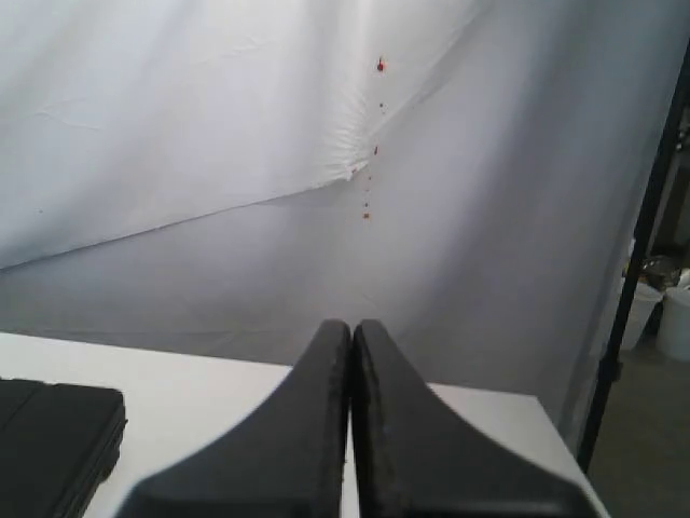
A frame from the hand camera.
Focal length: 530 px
how about the spot at 604,264, is it farther than 50 cm from the camera
A) No
B) Yes
B
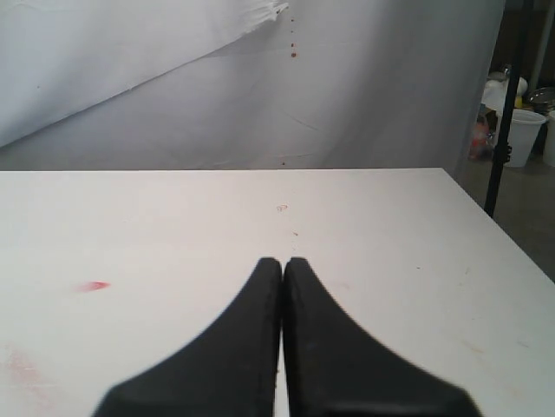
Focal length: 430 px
how about the spot at 202,249, is it farther than 20 cm from the camera
A) Yes
B) No
A
